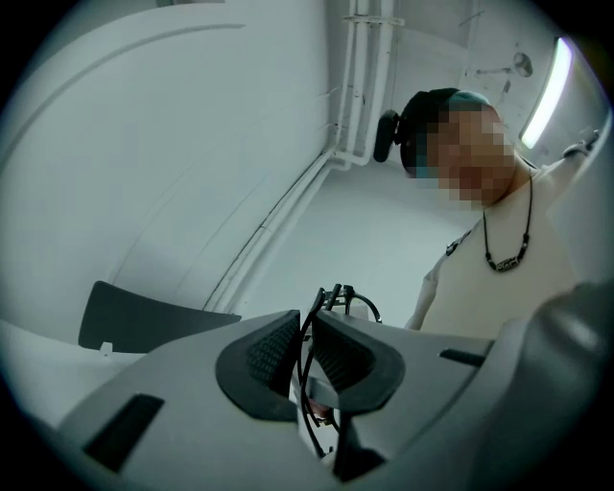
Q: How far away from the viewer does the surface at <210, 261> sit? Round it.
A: 64 cm or so.
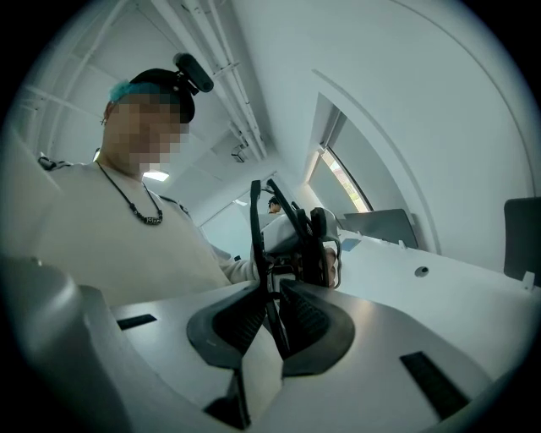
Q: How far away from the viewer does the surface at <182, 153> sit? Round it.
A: 231 cm or so.
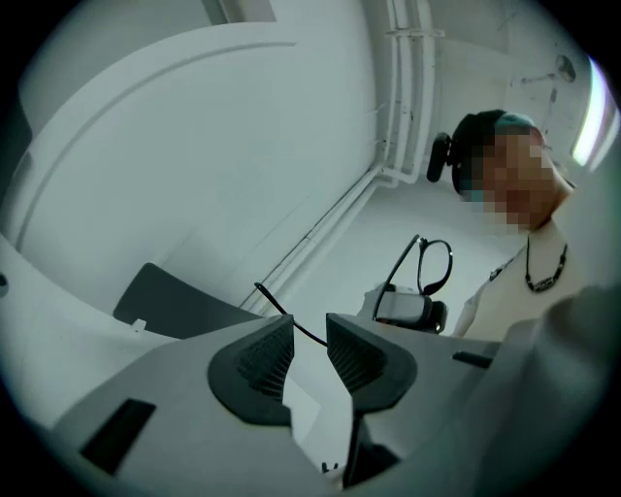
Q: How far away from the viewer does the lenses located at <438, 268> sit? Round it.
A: 91 cm or so.
